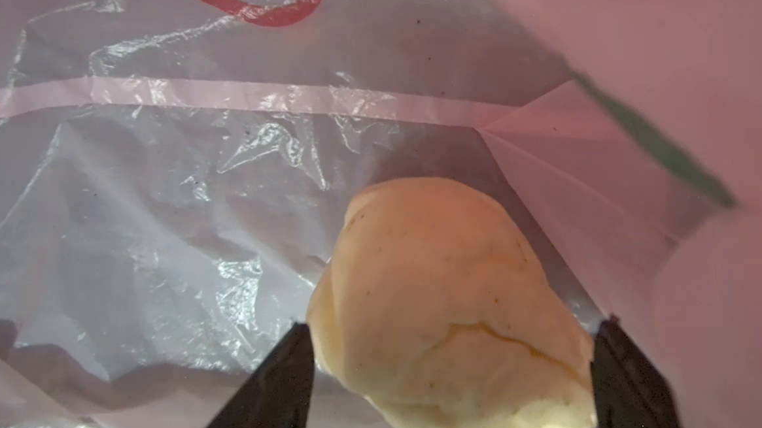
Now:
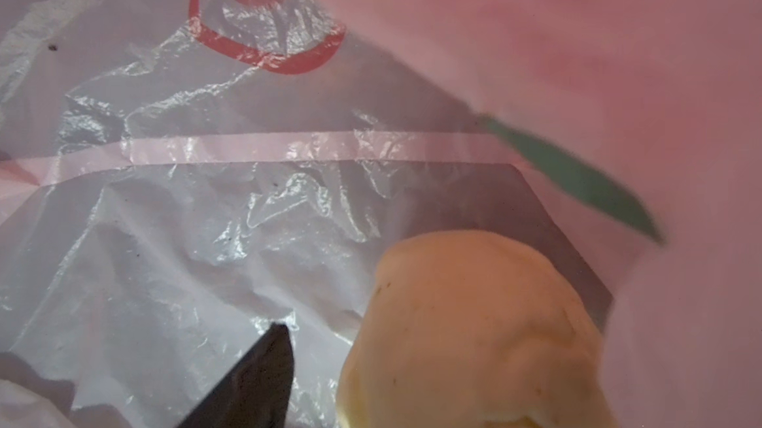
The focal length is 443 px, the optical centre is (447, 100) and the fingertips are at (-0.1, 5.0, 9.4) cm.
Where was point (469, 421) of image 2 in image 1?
[436, 322]
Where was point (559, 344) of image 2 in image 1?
[513, 267]
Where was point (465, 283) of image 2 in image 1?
[432, 216]
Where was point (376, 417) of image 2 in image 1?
[348, 326]
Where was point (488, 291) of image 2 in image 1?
[455, 220]
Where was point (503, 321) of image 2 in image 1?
[467, 243]
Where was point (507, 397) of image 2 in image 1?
[469, 304]
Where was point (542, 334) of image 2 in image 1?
[500, 257]
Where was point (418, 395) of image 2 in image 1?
[387, 307]
